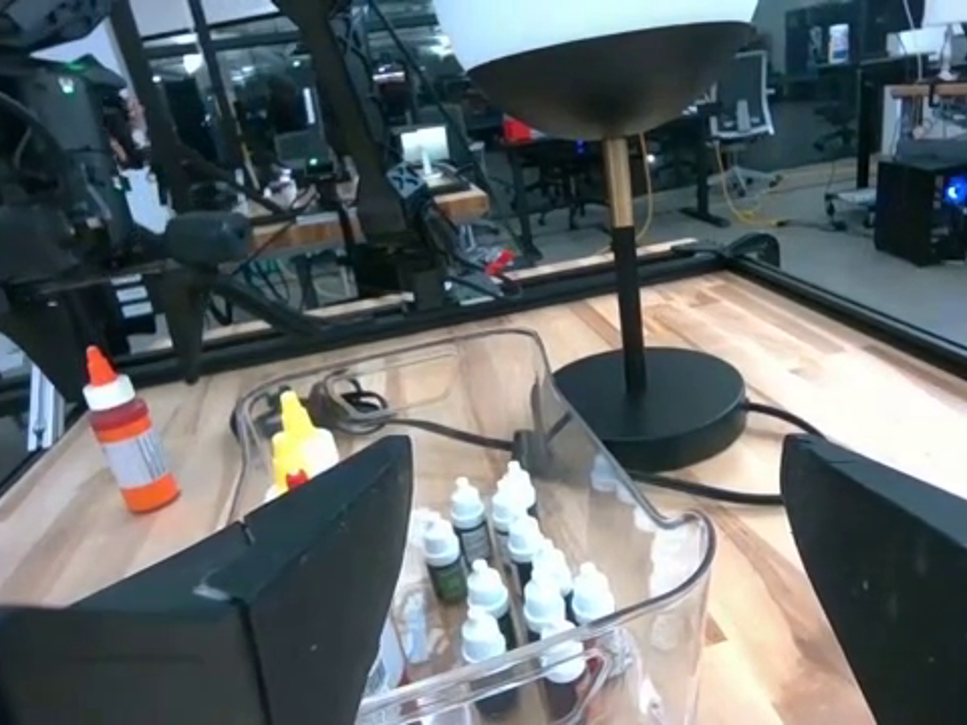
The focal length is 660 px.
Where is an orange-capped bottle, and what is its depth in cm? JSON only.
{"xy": [117, 409], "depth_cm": 43.6}
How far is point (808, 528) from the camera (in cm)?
10.6
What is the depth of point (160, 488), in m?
0.461
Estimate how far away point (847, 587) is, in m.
0.094
